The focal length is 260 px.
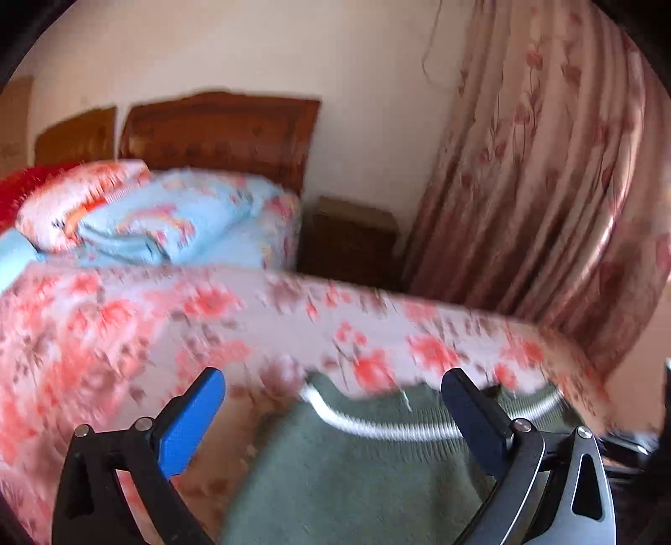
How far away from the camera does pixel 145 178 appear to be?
89.1 cm

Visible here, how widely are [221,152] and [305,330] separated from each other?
1.475 m

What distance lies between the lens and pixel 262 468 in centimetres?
15.0

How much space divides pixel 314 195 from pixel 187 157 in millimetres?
890

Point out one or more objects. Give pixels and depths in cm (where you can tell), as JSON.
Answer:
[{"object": "wooden headboard", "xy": [218, 131], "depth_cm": 122.8}, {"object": "flowered curtain", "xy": [544, 168]}, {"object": "blue floral quilt", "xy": [167, 219], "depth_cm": 60.6}, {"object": "dark nightstand", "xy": [349, 248], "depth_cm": 137.5}]

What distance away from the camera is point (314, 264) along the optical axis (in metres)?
1.433

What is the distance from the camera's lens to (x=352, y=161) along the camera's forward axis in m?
1.422

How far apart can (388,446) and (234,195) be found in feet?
3.230

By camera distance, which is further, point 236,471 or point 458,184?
point 458,184

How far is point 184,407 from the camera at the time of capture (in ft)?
0.249

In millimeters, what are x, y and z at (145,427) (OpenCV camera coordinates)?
(-62, 45, 59)

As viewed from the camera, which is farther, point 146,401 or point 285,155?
point 285,155

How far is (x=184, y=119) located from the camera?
117.4 centimetres

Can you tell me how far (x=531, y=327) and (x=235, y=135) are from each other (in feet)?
5.397

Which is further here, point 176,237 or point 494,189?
point 494,189

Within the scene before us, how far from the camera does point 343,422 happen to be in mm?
191

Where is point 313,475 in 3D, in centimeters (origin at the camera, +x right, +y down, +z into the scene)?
(-1.5, 13.8, 15.8)

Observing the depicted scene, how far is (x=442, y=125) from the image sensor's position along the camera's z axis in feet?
3.974
